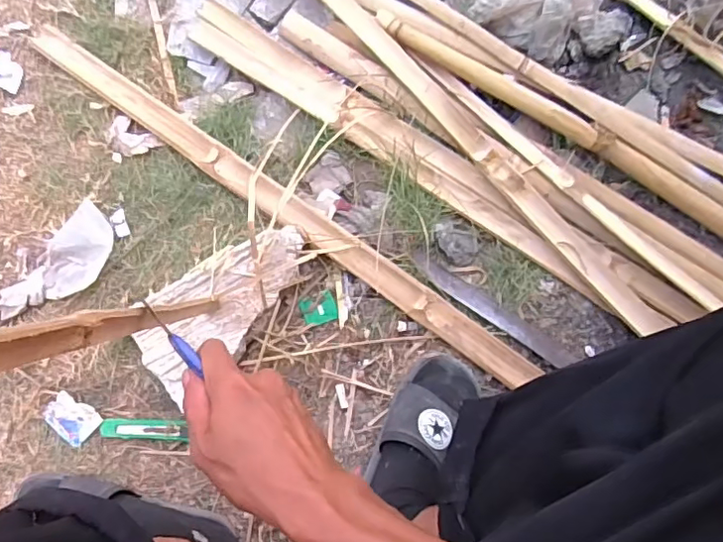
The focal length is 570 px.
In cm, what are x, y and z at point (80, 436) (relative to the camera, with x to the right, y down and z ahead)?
(-33.2, 19.6, 63.5)

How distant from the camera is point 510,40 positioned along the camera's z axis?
766 mm

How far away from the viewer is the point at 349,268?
69.8cm

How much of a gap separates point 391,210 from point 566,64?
316mm

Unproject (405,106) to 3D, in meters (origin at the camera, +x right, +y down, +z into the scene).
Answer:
(0.053, -0.204, 0.730)

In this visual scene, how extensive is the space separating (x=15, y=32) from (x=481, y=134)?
62.9 centimetres

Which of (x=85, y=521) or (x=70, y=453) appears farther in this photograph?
(x=70, y=453)

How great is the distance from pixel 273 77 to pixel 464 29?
9.82 inches

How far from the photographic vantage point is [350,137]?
725 mm

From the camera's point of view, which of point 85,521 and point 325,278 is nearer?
point 85,521

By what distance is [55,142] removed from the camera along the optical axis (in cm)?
71.9

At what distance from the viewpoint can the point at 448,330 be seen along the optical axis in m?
0.68

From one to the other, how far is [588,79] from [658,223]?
215mm

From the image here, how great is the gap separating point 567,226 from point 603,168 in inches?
3.92

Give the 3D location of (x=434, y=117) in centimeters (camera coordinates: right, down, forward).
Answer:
(8.9, -18.9, 72.7)

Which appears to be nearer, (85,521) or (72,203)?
(85,521)

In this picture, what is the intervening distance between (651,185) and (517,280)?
206 mm

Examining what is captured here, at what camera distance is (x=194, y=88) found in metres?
0.76

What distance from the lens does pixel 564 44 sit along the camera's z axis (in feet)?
2.56

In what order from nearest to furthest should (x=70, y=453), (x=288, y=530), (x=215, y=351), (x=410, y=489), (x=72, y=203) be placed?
(x=288, y=530) → (x=215, y=351) → (x=410, y=489) → (x=70, y=453) → (x=72, y=203)

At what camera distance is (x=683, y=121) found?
0.79 meters

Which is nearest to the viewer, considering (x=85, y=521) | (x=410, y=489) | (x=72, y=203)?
(x=85, y=521)

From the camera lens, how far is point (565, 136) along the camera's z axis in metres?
0.74
